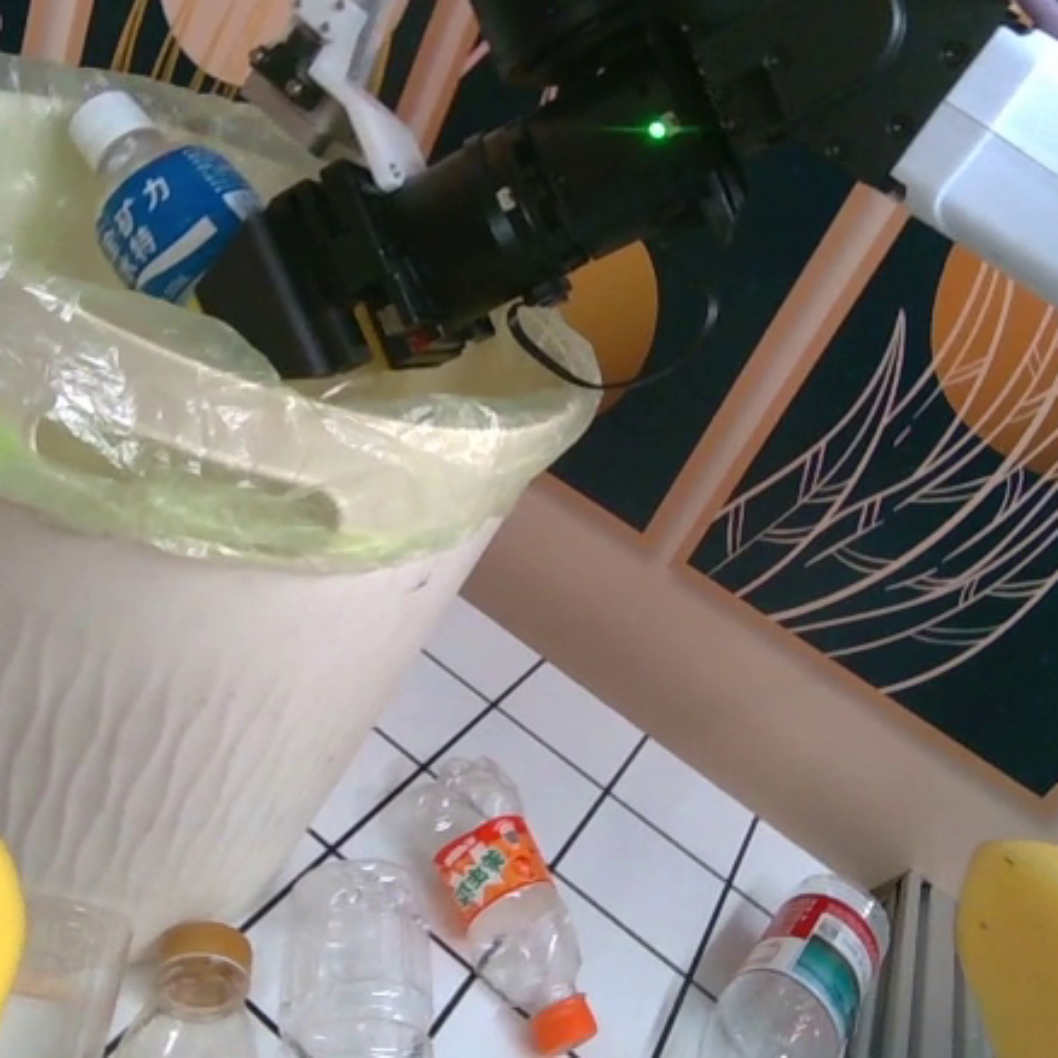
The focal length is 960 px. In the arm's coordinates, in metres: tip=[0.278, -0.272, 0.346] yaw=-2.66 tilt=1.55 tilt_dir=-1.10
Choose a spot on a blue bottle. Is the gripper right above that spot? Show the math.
Blue bottle: at (167, 206)
Spot straight below the gripper: below the picture
Gap right in the picture ≈ -0.117 m
Gap up in the picture ≈ 0.308 m
Picture right, in the arm's axes = (cos(yaw), sin(yaw)) = (cos(-2.66), sin(-2.66)) = (-0.886, -0.463)
Picture up, in the arm's axes = (-sin(yaw), cos(yaw)) = (0.463, -0.886)
Move = gap right × picture right + gap up × picture up = -0.117 × (-0.886, -0.463) + 0.308 × (0.463, -0.886) = (0.246, -0.219) m
Goal = tip + move = (0.278, -0.272) + (0.246, -0.219) = (0.524, -0.491) m
Distance to move = √(0.246² + (-0.219)²) = 0.329 m
Lined up (within 0.02 m)? 0.329 ≥ 0.02, so no
